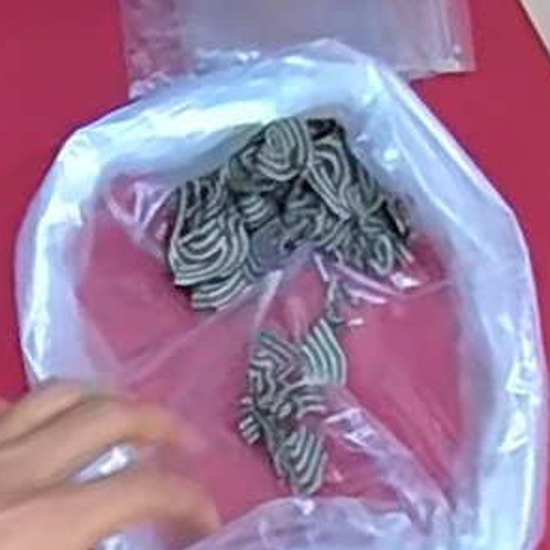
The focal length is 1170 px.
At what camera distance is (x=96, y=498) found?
15.07 inches

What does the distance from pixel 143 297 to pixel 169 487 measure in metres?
0.144

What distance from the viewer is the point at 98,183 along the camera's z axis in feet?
1.616

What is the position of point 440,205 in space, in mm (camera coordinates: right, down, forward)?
(78, -33, 561)

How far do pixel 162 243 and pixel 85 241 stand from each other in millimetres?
65

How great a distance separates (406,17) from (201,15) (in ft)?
0.368

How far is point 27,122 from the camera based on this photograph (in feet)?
1.840

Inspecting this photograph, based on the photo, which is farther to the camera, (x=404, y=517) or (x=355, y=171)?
(x=355, y=171)

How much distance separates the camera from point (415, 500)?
19.37 inches

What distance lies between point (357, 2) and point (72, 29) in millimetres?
159

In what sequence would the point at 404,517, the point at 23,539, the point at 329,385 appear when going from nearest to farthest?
the point at 23,539
the point at 404,517
the point at 329,385

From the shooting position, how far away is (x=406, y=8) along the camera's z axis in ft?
2.111

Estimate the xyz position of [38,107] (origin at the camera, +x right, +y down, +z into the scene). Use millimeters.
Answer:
(-117, -83, 567)

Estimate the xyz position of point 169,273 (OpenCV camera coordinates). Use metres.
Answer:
(-0.049, -0.001, 0.546)

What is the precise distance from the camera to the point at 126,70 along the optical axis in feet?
1.954

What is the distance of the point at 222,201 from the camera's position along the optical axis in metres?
0.551

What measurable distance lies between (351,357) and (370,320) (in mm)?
26

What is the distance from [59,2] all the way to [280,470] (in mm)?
271

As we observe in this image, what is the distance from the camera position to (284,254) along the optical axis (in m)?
0.552

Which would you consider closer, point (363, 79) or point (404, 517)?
point (404, 517)

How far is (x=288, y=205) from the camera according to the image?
1.828ft

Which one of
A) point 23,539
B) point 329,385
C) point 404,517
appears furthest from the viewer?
point 329,385

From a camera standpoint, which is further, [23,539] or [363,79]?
[363,79]
